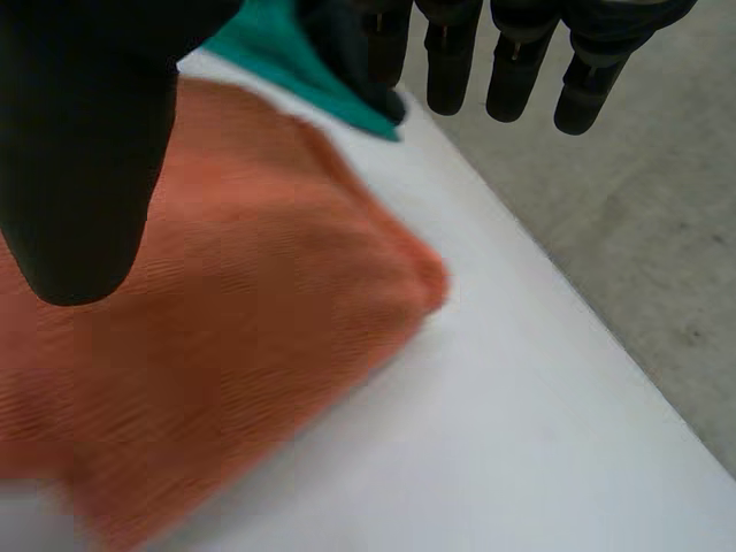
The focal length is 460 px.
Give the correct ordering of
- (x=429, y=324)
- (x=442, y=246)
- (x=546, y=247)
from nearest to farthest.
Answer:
(x=429, y=324)
(x=442, y=246)
(x=546, y=247)

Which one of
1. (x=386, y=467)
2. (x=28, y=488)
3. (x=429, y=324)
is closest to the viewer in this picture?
(x=28, y=488)

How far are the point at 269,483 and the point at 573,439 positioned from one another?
0.260m

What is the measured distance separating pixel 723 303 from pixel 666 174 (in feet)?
0.563

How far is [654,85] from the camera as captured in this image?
57.8 centimetres

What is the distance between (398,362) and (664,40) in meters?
0.584

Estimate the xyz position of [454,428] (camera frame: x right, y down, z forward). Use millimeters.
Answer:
(53, 92, 265)

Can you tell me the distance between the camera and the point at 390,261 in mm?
243

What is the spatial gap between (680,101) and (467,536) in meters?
0.595

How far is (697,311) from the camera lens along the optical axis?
553mm

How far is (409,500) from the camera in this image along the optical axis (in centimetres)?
21.1

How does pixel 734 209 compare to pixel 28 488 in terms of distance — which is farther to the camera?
pixel 734 209

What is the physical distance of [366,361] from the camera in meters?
0.202

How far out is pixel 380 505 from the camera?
20.0 centimetres

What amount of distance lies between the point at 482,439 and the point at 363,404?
3.48 inches

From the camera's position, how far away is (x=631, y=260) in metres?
0.599

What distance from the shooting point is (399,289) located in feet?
0.773

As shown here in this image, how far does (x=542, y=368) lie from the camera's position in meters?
0.390

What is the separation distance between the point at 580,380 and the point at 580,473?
13.2cm

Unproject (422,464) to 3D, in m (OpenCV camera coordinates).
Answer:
(0.030, 0.098, 0.231)

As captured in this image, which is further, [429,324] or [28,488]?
[429,324]

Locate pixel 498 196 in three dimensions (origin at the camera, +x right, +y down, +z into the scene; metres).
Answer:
(0.213, -0.121, 0.719)

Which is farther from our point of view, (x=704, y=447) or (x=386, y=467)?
(x=704, y=447)
